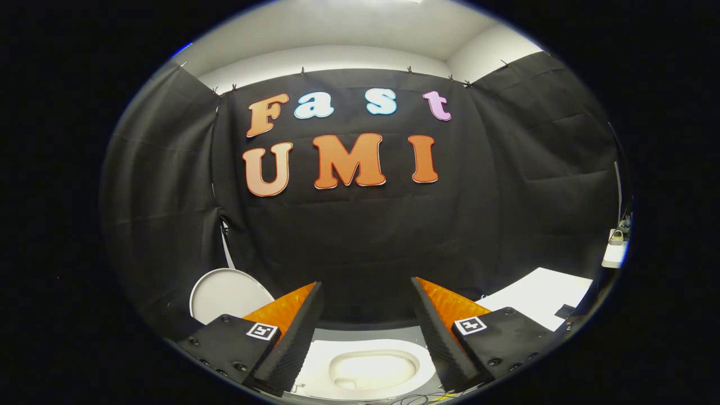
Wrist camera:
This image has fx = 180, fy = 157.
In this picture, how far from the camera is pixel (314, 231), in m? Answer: Looking through the camera, pixel (314, 231) is about 1.025 m away.
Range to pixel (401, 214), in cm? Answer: Relative to the camera, pixel (401, 214) sits at a depth of 107.0 cm.
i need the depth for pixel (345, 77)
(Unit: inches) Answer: Seen from the camera, pixel (345, 77) lies at a depth of 40.3 in.
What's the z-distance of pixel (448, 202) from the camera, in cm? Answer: From the viewpoint of this photo, pixel (448, 202) is 110.1 cm away.
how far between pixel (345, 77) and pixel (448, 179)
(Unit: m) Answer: Measured point to point, pixel (345, 77) and pixel (448, 179) are 1.142 m apart.
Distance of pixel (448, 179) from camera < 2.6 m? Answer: yes
